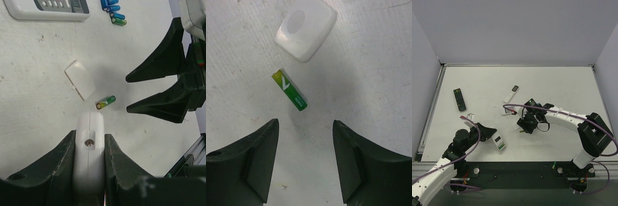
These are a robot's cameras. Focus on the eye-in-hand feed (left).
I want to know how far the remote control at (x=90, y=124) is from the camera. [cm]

11.5cm

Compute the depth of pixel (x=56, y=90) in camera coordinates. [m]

0.253m

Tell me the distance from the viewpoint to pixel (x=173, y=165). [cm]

50.2cm

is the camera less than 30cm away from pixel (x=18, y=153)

Yes

